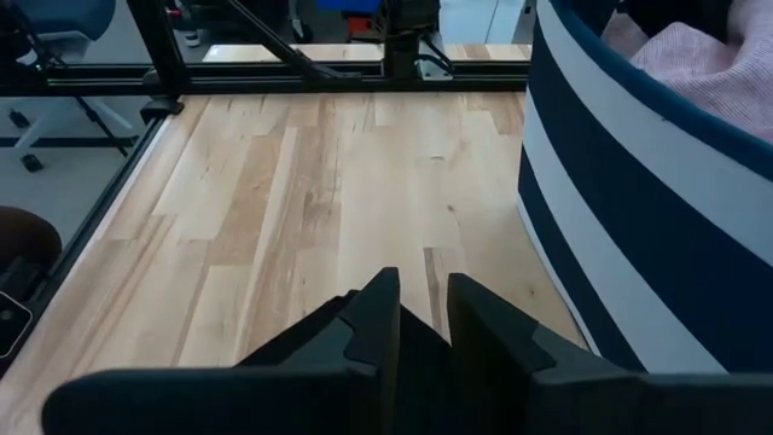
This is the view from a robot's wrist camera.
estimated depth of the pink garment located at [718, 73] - 21.2 centimeters
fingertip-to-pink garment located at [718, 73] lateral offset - right: 16.9 centimeters
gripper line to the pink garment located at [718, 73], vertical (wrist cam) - up: 5.7 centimeters
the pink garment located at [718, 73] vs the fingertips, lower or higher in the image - higher
